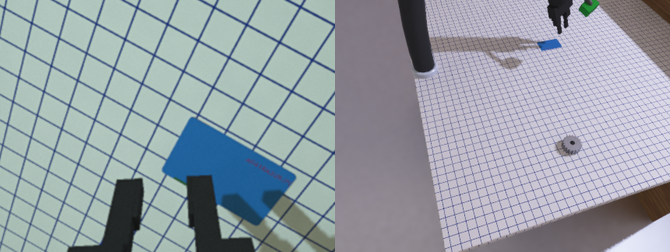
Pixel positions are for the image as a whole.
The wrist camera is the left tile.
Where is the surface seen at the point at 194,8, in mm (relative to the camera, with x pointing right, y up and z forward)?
(17, 74, 199)

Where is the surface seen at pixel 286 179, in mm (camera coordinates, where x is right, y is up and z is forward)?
(84, -38, 223)

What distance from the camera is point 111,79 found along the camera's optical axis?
235 mm

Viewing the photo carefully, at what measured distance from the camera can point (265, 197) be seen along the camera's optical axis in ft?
0.764

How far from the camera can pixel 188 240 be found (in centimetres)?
27.0

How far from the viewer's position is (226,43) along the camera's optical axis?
0.201 m

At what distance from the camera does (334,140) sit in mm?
203

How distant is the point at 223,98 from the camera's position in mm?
215

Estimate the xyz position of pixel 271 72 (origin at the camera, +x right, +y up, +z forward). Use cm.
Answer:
(6.7, 3.4, 19.9)

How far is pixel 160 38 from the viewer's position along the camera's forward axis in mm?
213

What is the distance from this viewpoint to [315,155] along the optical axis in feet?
0.691

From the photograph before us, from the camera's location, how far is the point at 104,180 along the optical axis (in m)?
0.272
